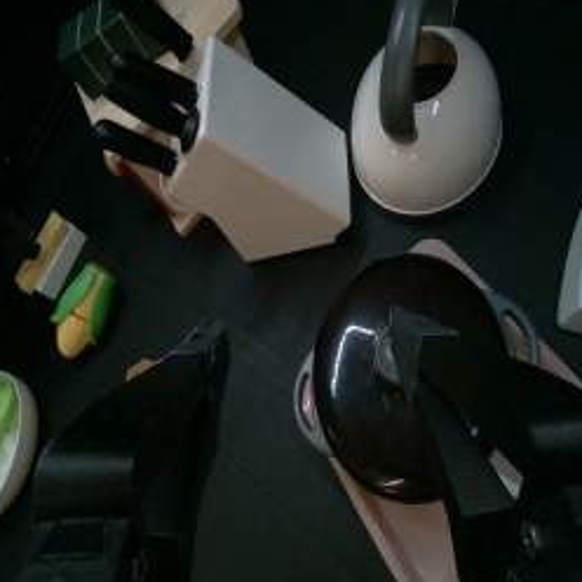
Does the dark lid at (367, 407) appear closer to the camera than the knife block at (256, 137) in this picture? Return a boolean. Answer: True
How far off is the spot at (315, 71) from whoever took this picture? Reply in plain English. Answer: Depth: 42.6 centimetres.
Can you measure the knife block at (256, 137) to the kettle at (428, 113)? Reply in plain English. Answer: roughly 12.7 centimetres
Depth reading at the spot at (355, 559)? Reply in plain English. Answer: Roughly 26.5 centimetres.
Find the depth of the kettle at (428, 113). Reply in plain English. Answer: About 26.6 centimetres from the camera.
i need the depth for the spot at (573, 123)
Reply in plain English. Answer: Around 29.6 centimetres.
